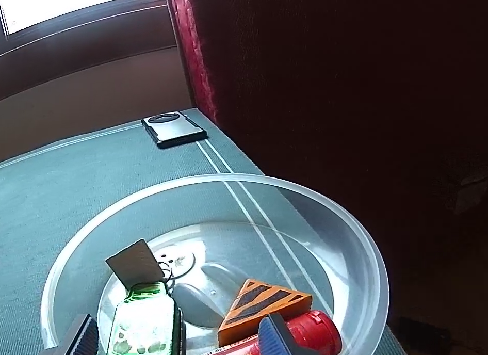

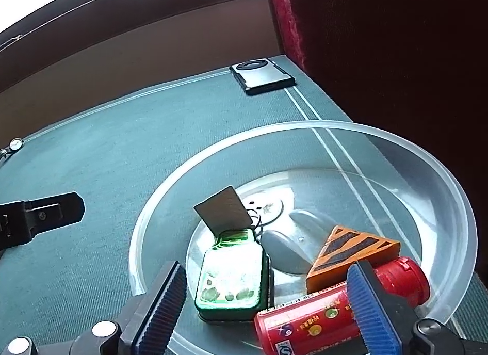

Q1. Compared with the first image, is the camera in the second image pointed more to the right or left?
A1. Left

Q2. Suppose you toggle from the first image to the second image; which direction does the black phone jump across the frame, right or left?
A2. Right

